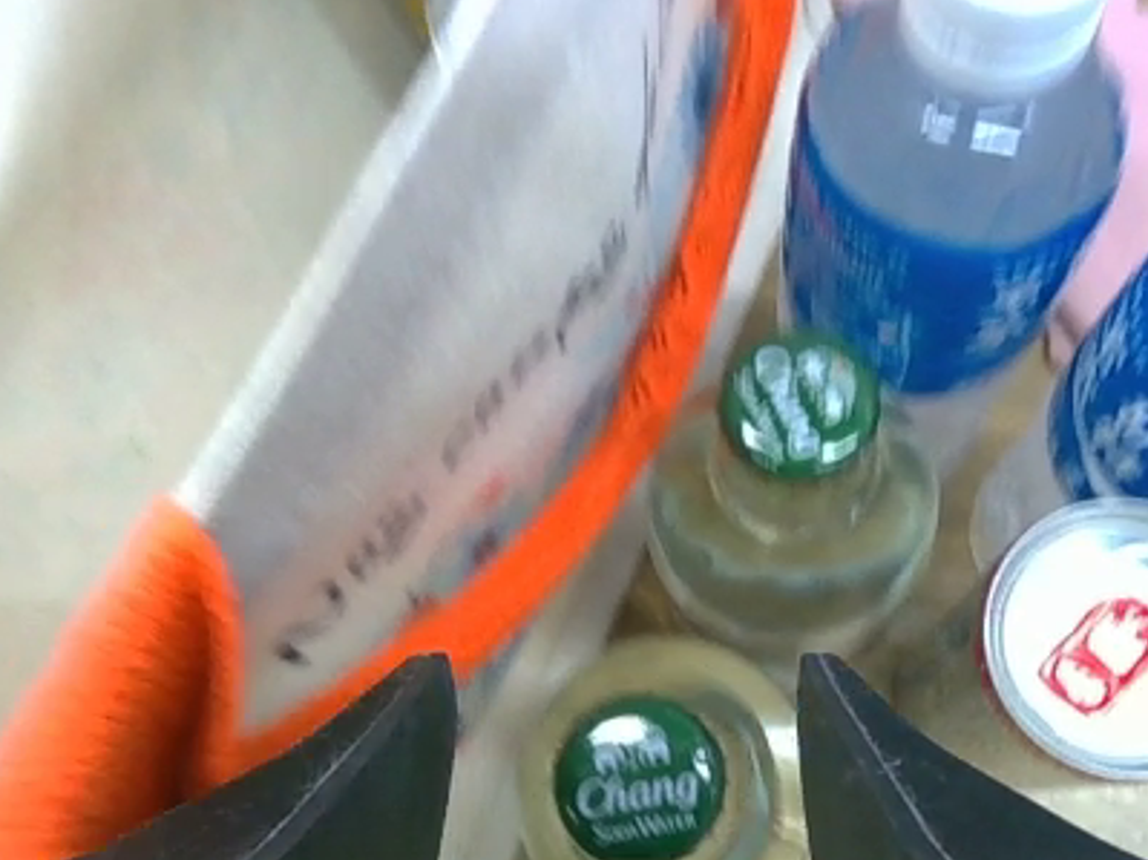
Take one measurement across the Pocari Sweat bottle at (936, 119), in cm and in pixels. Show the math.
True size ≈ 5.8 cm
Opposite edges: (819, 58), (1104, 208)
Size in pixels = √((1104 - 819)² + (208 - 58)²) = 322 px
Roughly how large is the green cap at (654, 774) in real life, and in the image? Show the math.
True size ≈ 2.6 cm
Opposite edges: (562, 821), (714, 745)
Size in pixels = √((714 - 562)² + (821 - 745)²) = 170 px
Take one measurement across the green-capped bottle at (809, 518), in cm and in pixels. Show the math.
True size ≈ 5.9 cm
Opposite edges: (688, 418), (902, 596)
Size in pixels = √((902 - 688)² + (596 - 418)²) = 278 px
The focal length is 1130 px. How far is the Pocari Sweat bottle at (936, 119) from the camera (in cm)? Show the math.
Distance from the camera = focal length · true size / size in pixels = 1130 · 5.8 / 322 = 20.4 cm
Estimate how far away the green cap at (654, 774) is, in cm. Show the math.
Distance from the camera = focal length · true size / size in pixels = 1130 · 2.6 / 170 = 17.3 cm
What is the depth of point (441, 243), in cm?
12.5
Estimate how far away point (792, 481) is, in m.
0.189
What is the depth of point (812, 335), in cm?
19.1
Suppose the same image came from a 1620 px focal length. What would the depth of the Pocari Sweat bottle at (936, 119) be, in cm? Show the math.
Distance from the camera = focal length · true size / size in pixels = 1620 · 5.8 / 322 = 29.2 cm
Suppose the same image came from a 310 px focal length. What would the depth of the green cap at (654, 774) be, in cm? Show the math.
Distance from the camera = focal length · true size / size in pixels = 310 · 2.6 / 170 = 4.7 cm
